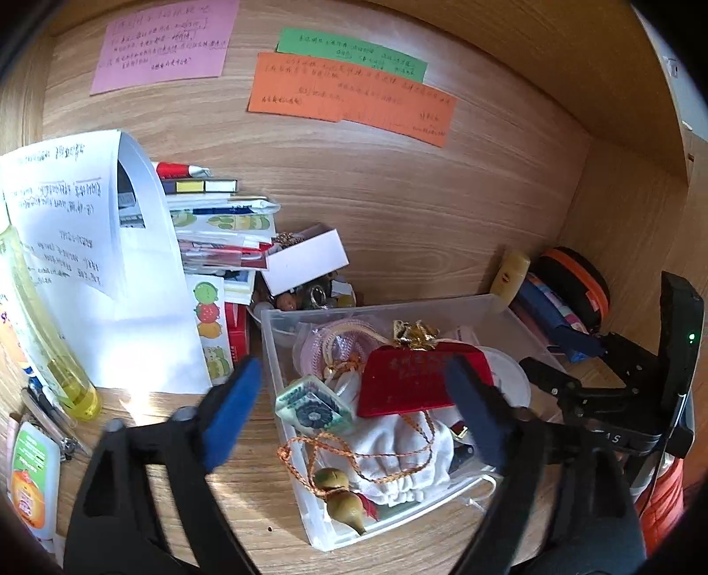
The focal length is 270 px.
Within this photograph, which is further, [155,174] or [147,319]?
[147,319]

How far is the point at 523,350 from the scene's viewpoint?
0.248 m

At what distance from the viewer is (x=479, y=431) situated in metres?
0.073

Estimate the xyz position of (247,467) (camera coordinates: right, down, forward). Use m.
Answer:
(-0.080, 0.136, 0.159)

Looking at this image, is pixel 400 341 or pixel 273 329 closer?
pixel 400 341

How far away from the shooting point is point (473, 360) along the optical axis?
0.445 ft

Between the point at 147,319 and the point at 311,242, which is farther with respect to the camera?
the point at 311,242

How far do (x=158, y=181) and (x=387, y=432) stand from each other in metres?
0.162

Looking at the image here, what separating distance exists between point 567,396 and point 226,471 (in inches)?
9.64

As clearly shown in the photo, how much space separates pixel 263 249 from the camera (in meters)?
0.167

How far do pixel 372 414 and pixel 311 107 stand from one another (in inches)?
9.80

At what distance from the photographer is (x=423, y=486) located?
0.110 meters

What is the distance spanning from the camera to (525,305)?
36.8 centimetres

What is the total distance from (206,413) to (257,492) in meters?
0.133

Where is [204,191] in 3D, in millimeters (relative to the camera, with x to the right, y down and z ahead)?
(-116, -74, 179)

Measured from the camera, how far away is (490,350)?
0.562ft

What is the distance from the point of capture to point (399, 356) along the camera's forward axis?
15.1 centimetres

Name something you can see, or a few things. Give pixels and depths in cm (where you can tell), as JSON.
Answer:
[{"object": "white cloth bag", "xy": [398, 460], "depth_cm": 11.6}, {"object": "small green patterned block", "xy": [312, 409], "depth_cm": 12.6}, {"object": "yellow bottle", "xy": [49, 354]}, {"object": "white box", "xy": [305, 261], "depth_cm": 22.2}, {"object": "red pouch", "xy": [421, 381], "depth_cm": 13.3}, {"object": "clear plastic bin", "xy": [296, 464]}]
